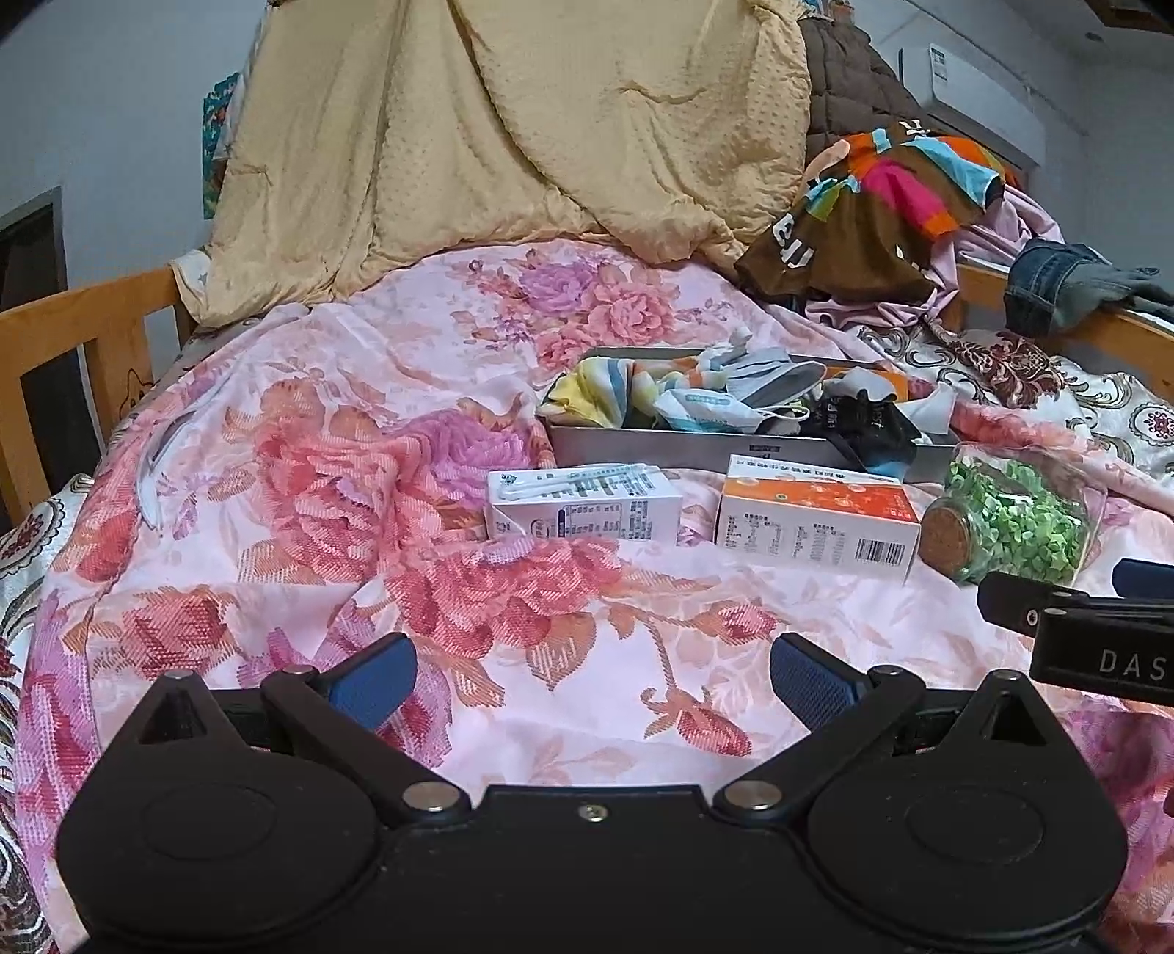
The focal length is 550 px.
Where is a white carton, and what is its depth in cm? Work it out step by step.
Position in the image: (582, 505)
Edge pixels: (486, 498), (681, 504)
Apparent size = √((681 − 486)² + (504 − 498)²) = 195 px
True size ≈ 11.4 cm
Distance from the camera = focal length × true size ÷ apparent size = 550 × 11.4 ÷ 195 = 32.2 cm
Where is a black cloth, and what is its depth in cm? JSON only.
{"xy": [872, 429], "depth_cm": 38.5}
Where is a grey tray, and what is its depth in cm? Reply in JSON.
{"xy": [660, 444], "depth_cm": 41.1}
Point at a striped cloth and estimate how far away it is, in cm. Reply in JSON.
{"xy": [595, 392], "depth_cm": 42.8}
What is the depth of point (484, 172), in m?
0.827
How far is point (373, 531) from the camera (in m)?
0.267
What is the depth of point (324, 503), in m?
0.261
